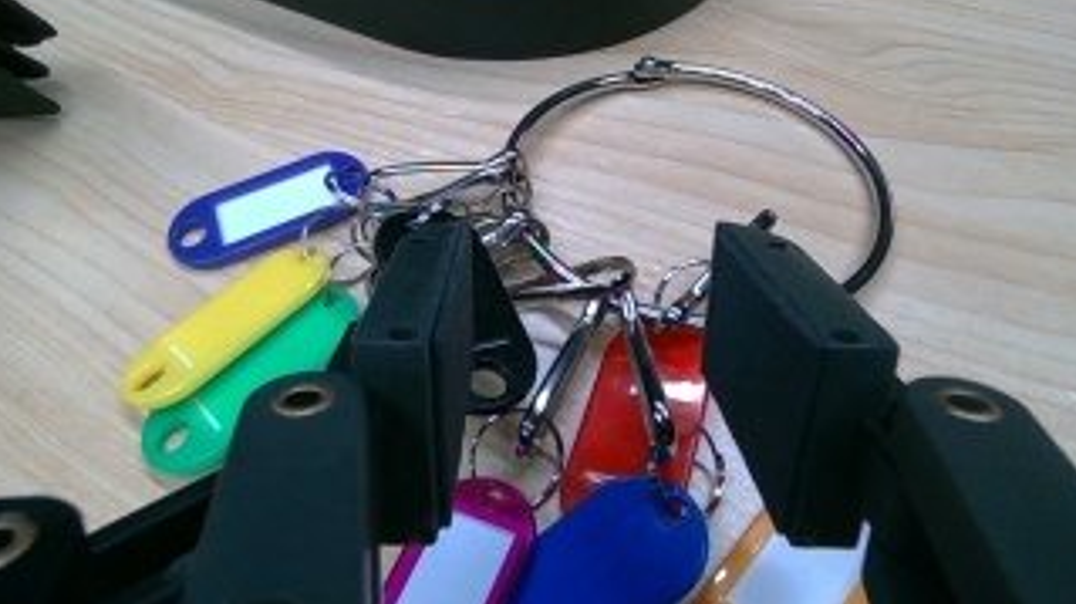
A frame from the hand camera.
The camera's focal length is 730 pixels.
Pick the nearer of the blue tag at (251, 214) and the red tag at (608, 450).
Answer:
red tag
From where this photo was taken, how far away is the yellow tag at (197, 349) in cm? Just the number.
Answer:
14.2
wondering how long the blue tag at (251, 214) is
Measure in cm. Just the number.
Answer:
4.7
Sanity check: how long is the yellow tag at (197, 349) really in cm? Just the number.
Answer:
4.5
